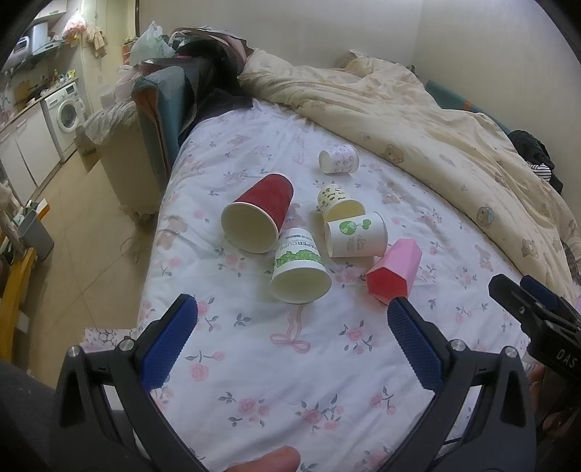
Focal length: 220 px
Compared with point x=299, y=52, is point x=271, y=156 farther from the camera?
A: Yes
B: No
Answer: B
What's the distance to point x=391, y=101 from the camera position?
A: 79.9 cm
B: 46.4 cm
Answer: A
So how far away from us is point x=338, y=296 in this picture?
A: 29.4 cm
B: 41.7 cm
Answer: A
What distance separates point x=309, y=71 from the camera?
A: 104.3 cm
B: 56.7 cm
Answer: A
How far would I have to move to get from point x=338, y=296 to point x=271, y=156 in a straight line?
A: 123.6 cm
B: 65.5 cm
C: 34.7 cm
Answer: C
